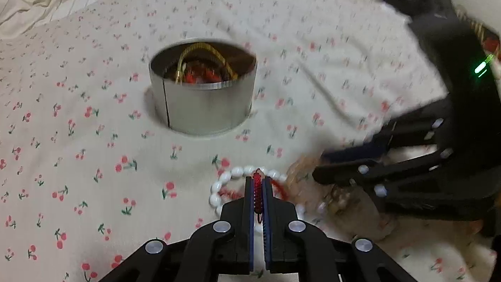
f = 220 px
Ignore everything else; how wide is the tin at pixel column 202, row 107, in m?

0.089 m

